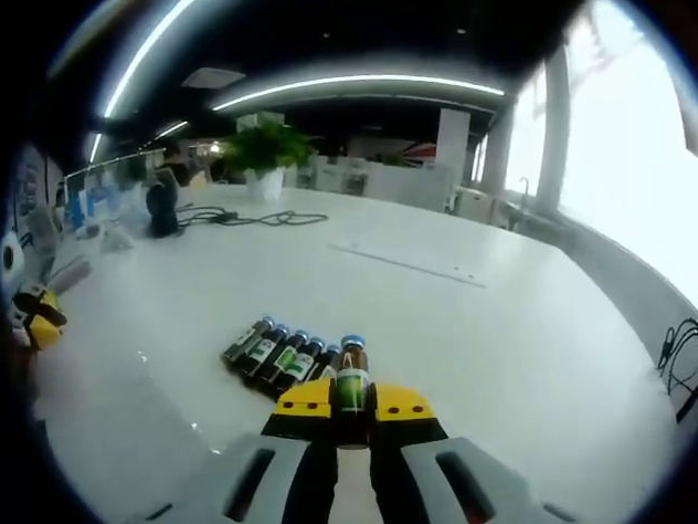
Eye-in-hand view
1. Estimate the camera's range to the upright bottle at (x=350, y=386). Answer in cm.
10.1 cm or so.
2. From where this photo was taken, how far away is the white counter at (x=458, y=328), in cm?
Roughly 25.9 cm.
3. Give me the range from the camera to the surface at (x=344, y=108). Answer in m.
4.629 m, roughly.
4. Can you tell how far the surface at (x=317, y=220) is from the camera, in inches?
24.8 in or so.
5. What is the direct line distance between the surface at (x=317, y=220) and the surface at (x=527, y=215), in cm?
It comes to 140.5 cm.
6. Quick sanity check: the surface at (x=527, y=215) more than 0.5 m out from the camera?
yes
